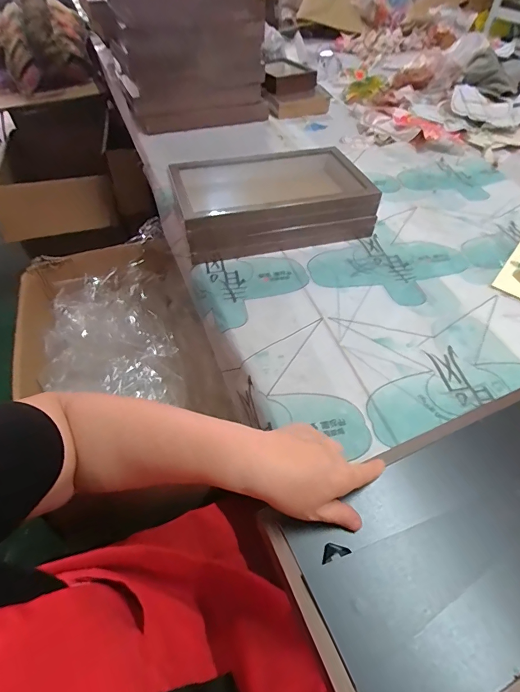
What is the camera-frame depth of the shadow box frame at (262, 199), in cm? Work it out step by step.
Edges: (181, 216), (377, 188)
True size parallel to the image plane ~ 37.7 cm
Apparent size = sqrt((377 - 181)**2 + (216 - 188)**2) = 198 px
Focal length ~ 380 px
Distance = focal length * true size / apparent size = 380 * 37.7 / 198 = 72.4 cm
